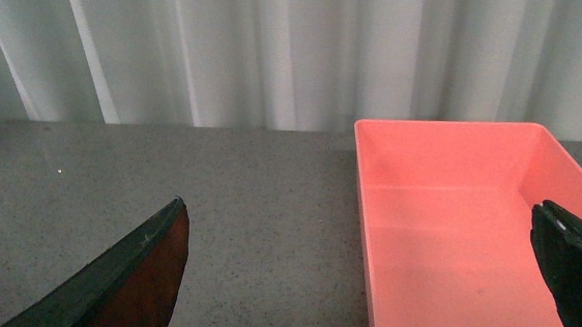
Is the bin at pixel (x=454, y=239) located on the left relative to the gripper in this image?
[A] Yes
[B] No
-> B
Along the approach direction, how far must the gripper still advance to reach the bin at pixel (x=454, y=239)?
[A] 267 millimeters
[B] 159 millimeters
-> A
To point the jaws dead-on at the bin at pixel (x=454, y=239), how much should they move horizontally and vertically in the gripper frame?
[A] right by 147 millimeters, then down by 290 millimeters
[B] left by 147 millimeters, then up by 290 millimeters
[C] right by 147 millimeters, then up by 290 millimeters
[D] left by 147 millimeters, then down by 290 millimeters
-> A
